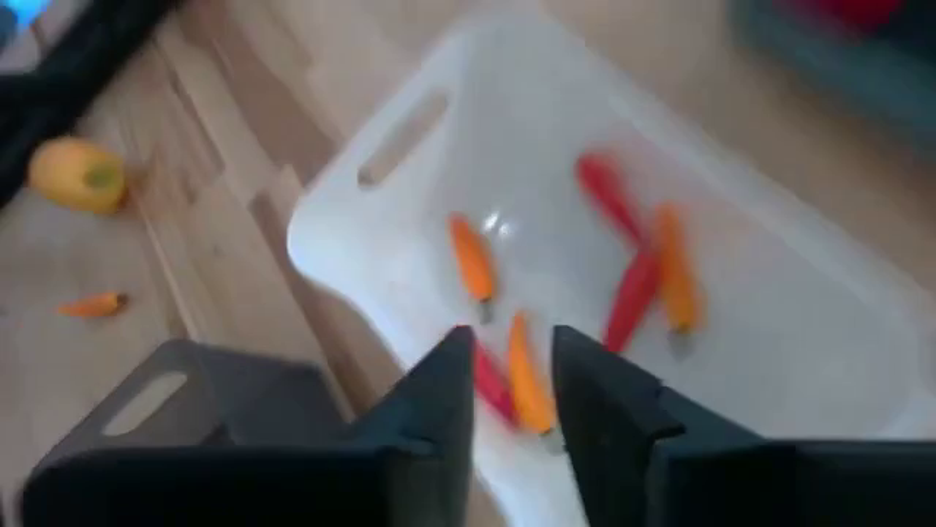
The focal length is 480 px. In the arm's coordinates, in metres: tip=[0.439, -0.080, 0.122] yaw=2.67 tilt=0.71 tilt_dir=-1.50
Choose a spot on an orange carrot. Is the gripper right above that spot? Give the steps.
Orange carrot: at (677, 283)
Spot straight below the gripper: (607, 361)
Offset right in the picture: about 0.034 m
Offset up in the picture: about 0.033 m
Picture right, in the arm's axes = (cos(yaw), sin(yaw)) = (cos(2.67), sin(2.67)) = (-0.891, 0.454)
Picture up, in the arm's axes = (-sin(yaw), cos(yaw)) = (-0.454, -0.891)
Move = offset right * picture right + offset up * picture up = 0.034 * (-0.891, 0.454) + 0.033 * (-0.454, -0.891) = (-0.045, -0.014) m
Goal = tip + move = (0.439, -0.080) + (-0.045, -0.014) = (0.394, -0.094) m
Distance to move = sqrt((-0.045)^2 + (-0.014)^2) = 0.047 m
Lined up (within 0.02 m)? 0.047 >= 0.02, so no
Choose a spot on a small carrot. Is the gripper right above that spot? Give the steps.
Small carrot: at (103, 305)
Spot straight below the gripper: (607, 361)
Offset right in the picture: about -0.371 m
Offset up in the picture: about 0.045 m
Picture right, in the arm's axes = (cos(yaw), sin(yaw)) = (cos(2.67), sin(2.67)) = (-0.891, 0.454)
Picture up, in the arm's axes = (-sin(yaw), cos(yaw)) = (-0.454, -0.891)
Move = offset right * picture right + offset up * picture up = -0.371 * (-0.891, 0.454) + 0.045 * (-0.454, -0.891) = (0.310, -0.209) m
Goal = tip + move = (0.439, -0.080) + (0.310, -0.209) = (0.749, -0.289) m
Distance to move = sqrt(0.310^2 + (-0.209)^2) = 0.374 m
Lined up (within 0.02 m)? 0.374 >= 0.02, so no
